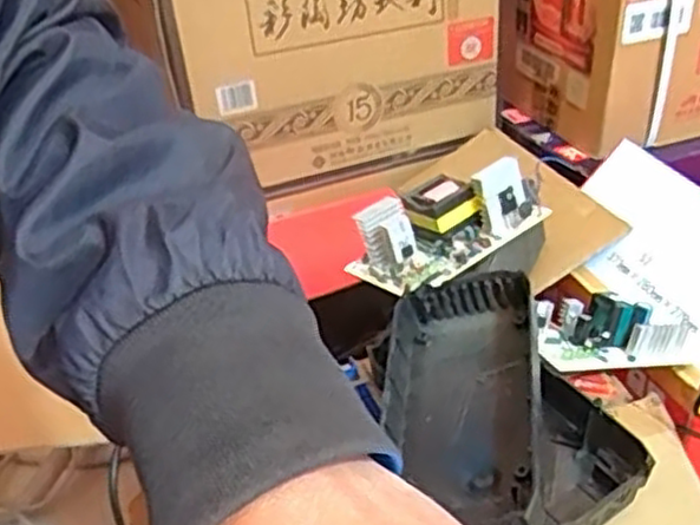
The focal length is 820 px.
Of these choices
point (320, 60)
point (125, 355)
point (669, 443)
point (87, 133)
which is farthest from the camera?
point (320, 60)

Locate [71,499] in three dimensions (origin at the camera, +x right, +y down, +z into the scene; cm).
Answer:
(-33.2, 28.9, 100.6)

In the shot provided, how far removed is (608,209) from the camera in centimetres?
83.5

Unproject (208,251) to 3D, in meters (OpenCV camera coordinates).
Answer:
(-0.045, -0.002, 0.276)

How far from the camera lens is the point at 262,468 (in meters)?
0.230

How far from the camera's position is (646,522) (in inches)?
21.80

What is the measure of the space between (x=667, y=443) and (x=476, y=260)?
0.217 m

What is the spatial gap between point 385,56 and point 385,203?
258 mm

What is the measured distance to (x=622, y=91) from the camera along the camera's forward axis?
2.881ft

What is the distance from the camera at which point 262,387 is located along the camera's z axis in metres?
0.253

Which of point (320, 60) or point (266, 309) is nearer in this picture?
point (266, 309)

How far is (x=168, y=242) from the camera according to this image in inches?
10.68

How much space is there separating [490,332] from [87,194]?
372 mm

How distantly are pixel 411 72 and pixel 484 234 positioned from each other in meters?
0.289

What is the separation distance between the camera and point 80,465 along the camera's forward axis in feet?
3.416

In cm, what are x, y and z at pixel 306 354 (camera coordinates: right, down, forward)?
(-1.4, 3.1, 27.4)

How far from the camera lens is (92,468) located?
1036 millimetres

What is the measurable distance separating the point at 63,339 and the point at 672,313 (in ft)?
1.969

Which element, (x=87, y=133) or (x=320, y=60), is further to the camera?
(x=320, y=60)

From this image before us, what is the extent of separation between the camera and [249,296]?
279mm

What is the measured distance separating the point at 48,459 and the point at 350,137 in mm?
539

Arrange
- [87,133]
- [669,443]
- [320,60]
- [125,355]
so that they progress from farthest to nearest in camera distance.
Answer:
[320,60], [669,443], [87,133], [125,355]

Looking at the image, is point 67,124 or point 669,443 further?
point 669,443
